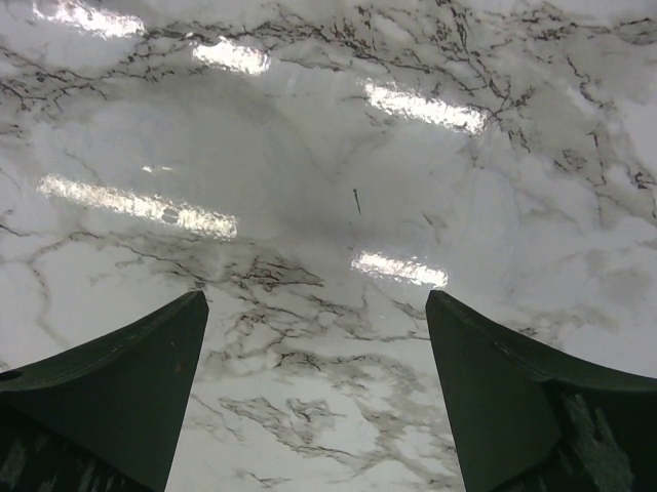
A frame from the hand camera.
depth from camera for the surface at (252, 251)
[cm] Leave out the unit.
21.3

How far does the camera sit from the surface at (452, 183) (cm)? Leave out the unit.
20.0

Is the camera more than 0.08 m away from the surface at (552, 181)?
Yes.

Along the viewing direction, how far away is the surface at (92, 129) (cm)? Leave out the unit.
19.4

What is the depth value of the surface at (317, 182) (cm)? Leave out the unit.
20.1

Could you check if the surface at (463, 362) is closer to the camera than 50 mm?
No.

